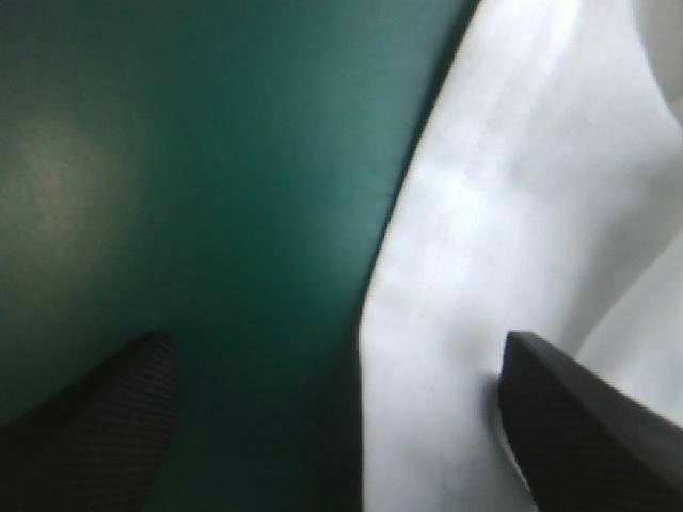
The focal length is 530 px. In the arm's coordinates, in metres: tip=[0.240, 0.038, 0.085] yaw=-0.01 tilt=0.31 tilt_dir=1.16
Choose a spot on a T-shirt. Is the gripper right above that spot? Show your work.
T-shirt: at (512, 192)
Spot straight below the gripper: (340, 359)
Gap right in the picture: about 0.042 m
Gap up in the picture: about 0.038 m
Picture right, in the arm's axes = (cos(yaw), sin(yaw)) = (cos(-0.01), sin(-0.01)) = (1.000, -0.010)
Picture up, in the arm's axes = (-sin(yaw), cos(yaw)) = (0.010, 1.000)
Move = gap right * picture right + gap up * picture up = 0.042 * (1.000, -0.010) + 0.038 * (0.010, 1.000) = (0.042, 0.038) m
Goal = tip + move = (0.240, 0.038) + (0.042, 0.038) = (0.282, 0.076) m
Distance to move = sqrt(0.042^2 + 0.038^2) = 0.057 m
Lined up (within 0.02 m)? 0.057 >= 0.02, so no
